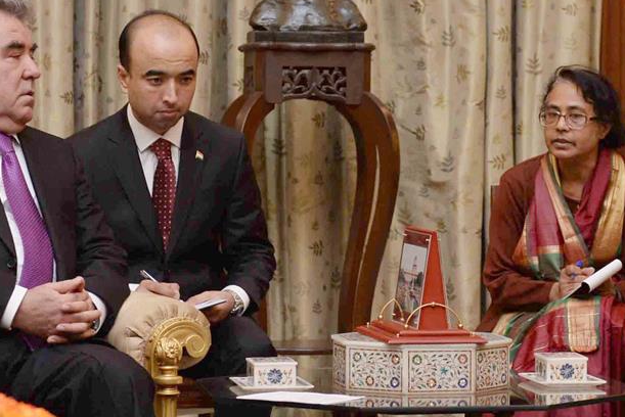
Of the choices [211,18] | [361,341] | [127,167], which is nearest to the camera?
[361,341]

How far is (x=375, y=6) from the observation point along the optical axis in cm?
608

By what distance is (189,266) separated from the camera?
15.5 ft

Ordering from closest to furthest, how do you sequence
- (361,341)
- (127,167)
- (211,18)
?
(361,341)
(127,167)
(211,18)

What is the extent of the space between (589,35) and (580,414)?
80.0 inches

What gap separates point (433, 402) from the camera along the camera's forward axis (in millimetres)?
3779

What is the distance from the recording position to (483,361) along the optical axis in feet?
12.8

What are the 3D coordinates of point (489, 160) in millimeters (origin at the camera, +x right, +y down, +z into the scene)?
(629, -169, 6104)

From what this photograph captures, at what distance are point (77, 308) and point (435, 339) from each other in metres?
0.84

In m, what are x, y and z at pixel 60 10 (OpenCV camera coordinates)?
(-0.84, -0.66, 5.81)

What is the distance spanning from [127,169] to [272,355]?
0.65 meters

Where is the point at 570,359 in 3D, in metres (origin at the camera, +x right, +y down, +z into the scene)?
(0.60, 0.35, 3.99)

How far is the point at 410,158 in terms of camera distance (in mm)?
6119

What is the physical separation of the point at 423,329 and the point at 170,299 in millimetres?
671

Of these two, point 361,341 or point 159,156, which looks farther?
point 159,156

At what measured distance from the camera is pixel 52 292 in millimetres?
3985

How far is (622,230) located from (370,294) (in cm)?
111

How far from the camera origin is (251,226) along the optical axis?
480 cm

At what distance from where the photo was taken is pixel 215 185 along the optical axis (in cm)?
474

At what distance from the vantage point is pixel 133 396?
3916mm

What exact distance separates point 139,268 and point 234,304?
286mm

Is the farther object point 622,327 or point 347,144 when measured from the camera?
point 347,144
